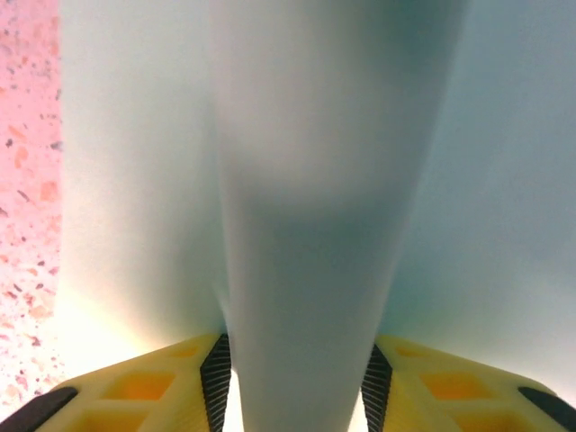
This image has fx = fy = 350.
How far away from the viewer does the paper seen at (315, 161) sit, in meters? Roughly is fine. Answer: About 0.07 m from the camera.
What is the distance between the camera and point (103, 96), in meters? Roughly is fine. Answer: Looks like 0.07 m.
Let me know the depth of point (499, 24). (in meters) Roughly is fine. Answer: Roughly 0.06 m.
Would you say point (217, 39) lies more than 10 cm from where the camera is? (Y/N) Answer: N.
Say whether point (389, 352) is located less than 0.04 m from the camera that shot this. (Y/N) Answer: N.
